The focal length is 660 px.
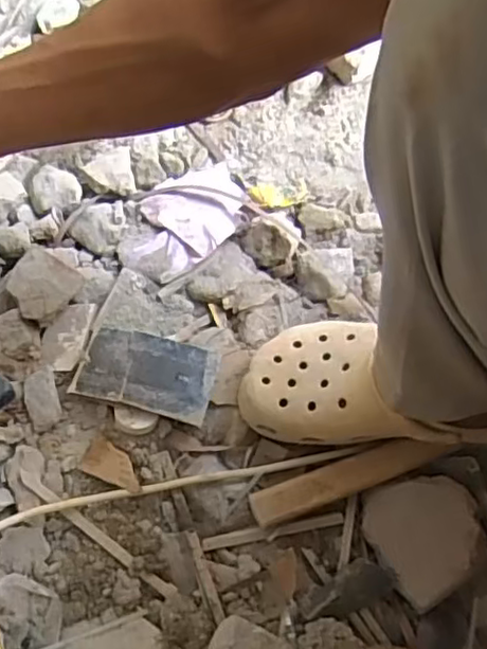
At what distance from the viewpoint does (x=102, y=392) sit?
0.57 m

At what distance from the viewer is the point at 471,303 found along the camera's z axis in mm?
302

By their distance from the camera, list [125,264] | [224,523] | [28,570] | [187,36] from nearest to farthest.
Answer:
[187,36], [28,570], [224,523], [125,264]

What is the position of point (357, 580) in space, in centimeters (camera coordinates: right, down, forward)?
(8.9, 20.5, 53.4)

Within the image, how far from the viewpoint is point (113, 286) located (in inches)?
25.12

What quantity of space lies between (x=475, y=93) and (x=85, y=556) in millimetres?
456

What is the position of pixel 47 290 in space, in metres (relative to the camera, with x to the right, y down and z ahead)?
(-0.190, -0.032, 0.622)

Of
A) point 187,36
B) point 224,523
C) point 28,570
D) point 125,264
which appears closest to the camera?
point 187,36

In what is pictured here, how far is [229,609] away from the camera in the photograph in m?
0.54

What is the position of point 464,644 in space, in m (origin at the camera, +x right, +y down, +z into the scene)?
(0.174, 0.257, 0.545)

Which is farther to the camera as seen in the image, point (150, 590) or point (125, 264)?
point (125, 264)

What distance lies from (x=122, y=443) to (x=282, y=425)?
14.0 cm

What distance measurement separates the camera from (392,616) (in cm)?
55.9

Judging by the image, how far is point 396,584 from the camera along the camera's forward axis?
0.54m

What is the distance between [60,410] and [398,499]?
0.972 ft

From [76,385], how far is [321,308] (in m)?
0.24

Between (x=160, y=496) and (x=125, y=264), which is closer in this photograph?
(x=160, y=496)

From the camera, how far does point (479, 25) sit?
0.19 m

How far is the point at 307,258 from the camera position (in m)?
0.66

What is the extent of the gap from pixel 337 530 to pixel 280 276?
245 mm

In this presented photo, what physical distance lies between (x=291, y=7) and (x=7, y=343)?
406 millimetres

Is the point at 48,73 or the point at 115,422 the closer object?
the point at 48,73

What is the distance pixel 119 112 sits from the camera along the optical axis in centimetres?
41.6
